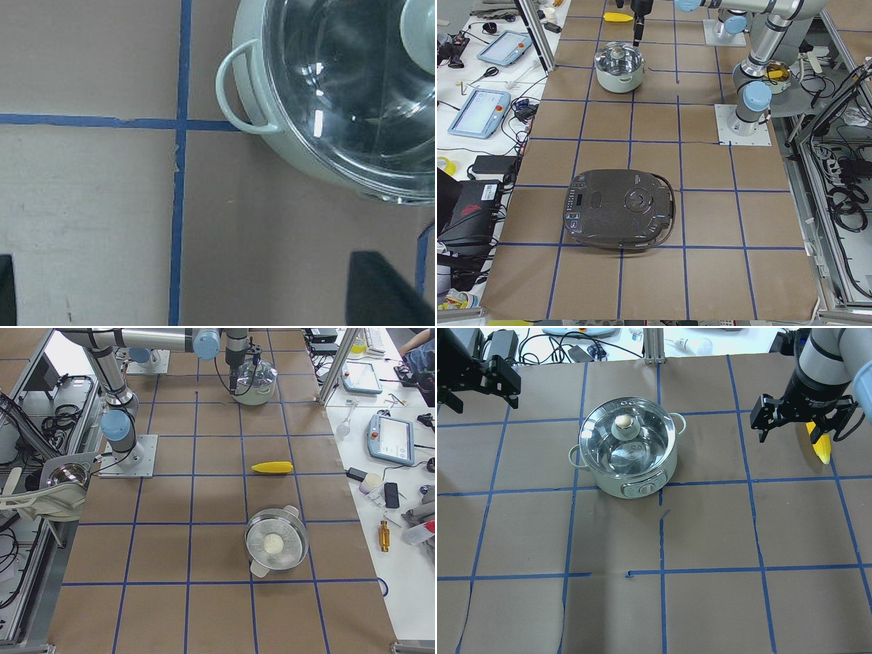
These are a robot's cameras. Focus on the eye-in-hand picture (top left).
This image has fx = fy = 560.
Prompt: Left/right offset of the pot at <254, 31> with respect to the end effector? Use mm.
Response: From here, 67 mm to the right.

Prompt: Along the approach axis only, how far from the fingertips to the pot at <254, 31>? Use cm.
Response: Something like 27.4 cm.

